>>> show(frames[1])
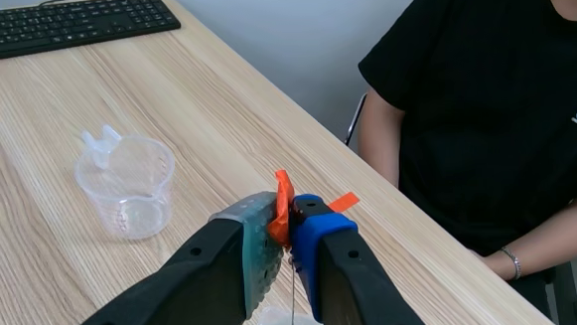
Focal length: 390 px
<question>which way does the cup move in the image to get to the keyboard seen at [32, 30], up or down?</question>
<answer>up</answer>
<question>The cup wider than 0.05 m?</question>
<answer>yes</answer>
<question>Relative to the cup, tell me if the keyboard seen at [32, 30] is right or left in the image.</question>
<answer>left</answer>
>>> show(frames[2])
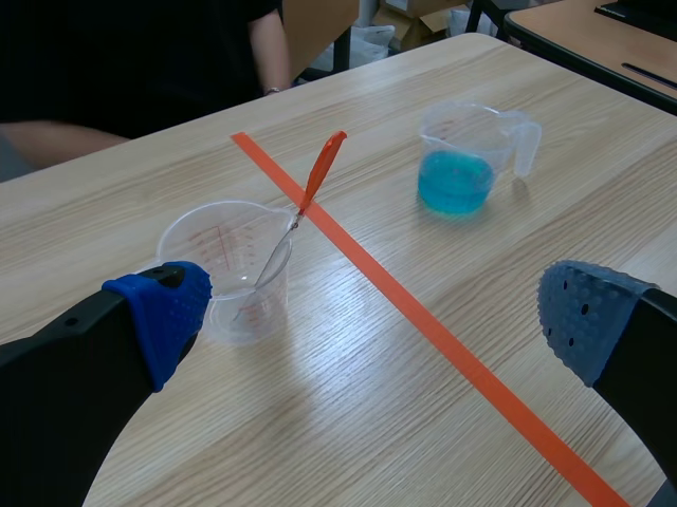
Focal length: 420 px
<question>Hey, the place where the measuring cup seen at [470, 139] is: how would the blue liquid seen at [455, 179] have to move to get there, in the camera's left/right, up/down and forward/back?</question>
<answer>0.031 m to the right, 0.054 m up, 0.049 m forward</answer>
